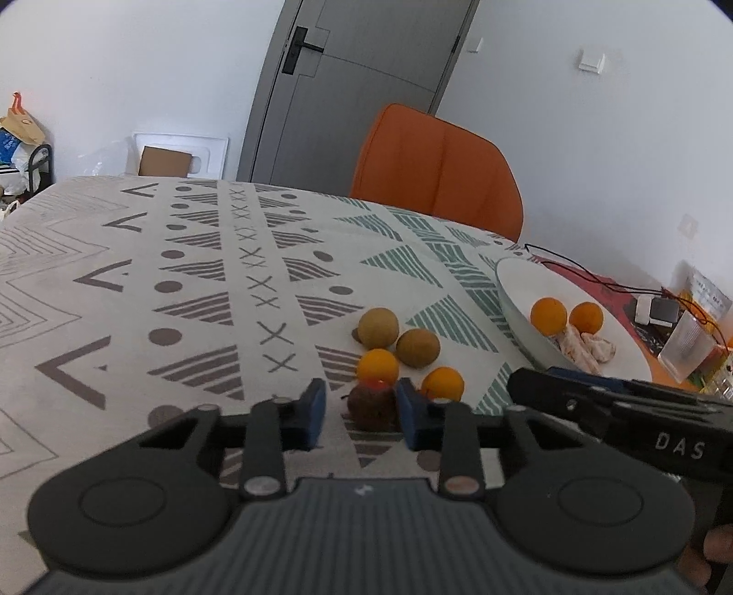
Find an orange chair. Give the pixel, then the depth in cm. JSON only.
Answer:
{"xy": [435, 169], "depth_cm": 73.4}

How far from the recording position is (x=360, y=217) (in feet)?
1.303

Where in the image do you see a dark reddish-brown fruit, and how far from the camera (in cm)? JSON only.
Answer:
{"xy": [371, 405], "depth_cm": 14.7}

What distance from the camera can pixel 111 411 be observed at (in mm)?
118

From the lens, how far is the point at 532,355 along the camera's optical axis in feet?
0.826

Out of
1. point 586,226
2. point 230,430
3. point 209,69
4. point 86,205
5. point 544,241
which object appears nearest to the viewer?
point 230,430

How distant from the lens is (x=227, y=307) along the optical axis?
196mm

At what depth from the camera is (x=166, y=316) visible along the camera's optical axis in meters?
0.172

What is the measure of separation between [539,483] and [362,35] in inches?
66.42

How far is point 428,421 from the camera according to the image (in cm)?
10.2

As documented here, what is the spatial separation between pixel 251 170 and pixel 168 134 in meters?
0.446

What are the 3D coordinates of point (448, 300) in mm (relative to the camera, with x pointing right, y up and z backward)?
(76, 4, -297)

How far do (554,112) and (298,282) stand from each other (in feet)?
3.823

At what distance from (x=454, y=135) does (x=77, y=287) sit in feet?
2.662

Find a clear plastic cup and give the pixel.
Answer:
(685, 348)

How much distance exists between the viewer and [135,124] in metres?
1.102

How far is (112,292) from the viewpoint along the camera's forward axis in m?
0.171

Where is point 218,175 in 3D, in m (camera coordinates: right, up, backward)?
(-0.659, 0.592, -1.383)

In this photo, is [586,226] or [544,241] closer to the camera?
[586,226]

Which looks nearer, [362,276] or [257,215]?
[362,276]
